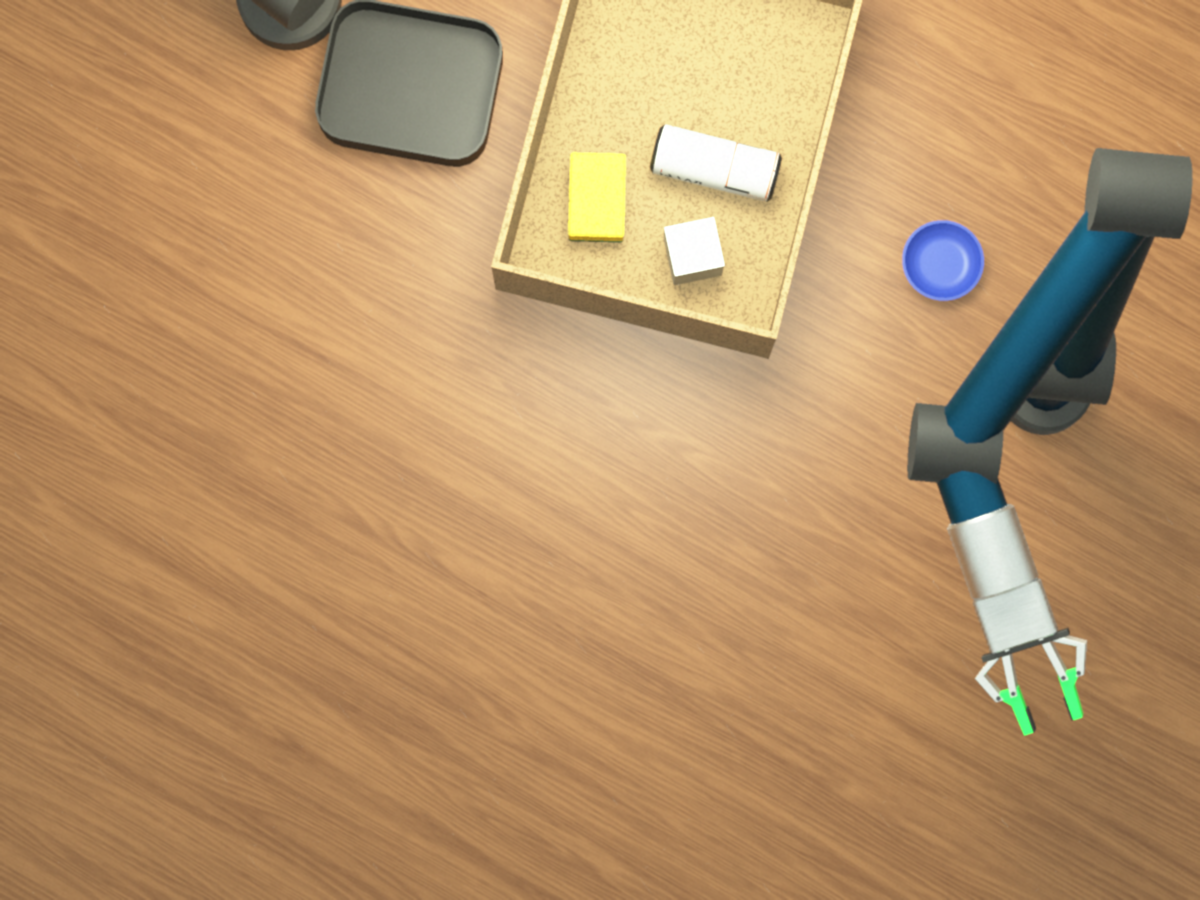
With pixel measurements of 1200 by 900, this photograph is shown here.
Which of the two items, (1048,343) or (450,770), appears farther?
(450,770)

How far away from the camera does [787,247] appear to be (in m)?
2.90

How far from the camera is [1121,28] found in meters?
2.94

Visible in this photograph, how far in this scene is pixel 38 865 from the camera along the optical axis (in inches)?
110.89

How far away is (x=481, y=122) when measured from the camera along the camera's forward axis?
2.92 m

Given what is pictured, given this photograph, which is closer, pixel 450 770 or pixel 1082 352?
pixel 1082 352

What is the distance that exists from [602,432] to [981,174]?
1.618 ft

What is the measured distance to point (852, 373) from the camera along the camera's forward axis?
2.89m

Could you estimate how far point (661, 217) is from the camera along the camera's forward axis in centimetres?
290.8

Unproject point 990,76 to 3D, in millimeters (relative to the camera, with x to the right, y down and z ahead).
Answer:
(421, -402, 2933)

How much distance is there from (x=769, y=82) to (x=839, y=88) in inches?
5.47

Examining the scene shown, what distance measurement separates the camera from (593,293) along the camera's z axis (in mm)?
2782

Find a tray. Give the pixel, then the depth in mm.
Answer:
(409,82), 2928 mm

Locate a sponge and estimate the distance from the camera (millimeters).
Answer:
(597, 197), 2880 millimeters

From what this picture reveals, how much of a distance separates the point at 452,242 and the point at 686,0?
0.37 m

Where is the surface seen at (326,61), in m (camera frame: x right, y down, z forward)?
(-0.291, -0.414, 2.898)

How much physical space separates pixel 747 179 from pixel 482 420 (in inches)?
14.87

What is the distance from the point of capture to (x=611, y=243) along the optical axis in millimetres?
2904
